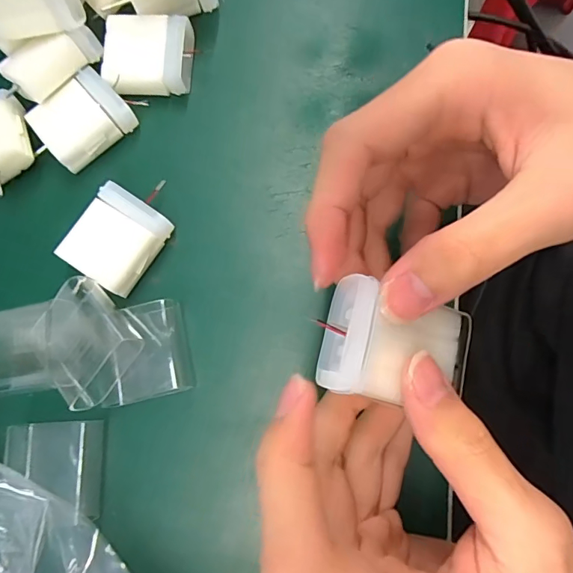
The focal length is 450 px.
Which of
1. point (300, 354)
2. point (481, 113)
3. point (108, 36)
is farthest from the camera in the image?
point (108, 36)

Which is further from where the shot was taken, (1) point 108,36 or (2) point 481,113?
(1) point 108,36

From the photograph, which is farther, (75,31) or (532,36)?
(532,36)

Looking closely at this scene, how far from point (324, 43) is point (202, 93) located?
7.7cm

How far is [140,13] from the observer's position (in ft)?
0.833

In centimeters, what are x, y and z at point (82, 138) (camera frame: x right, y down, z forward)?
(-11.1, -8.1, 24.5)

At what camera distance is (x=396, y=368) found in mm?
157

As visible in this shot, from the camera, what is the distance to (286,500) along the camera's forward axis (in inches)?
4.47

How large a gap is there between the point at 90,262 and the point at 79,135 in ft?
0.246

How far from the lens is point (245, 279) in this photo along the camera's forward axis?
0.235 meters

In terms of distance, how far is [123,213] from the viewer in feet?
0.754

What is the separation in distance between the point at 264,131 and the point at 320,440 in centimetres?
17.2

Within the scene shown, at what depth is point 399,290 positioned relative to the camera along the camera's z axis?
0.151 metres

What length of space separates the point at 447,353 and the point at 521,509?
0.175 ft

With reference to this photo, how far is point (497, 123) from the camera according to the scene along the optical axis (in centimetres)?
15.0

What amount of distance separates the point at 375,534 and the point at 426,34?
0.259m

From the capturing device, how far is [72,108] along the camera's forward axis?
0.815 ft

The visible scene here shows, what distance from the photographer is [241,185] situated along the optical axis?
246 mm

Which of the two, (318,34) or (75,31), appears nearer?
(75,31)

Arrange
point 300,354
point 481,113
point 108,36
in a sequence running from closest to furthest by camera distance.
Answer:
point 481,113 < point 300,354 < point 108,36

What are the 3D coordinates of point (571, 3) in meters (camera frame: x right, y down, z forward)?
(0.678, -0.672, 1.068)

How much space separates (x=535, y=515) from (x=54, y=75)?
0.982 ft

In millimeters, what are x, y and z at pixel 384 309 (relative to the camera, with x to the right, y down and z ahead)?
(33, 8, 151)
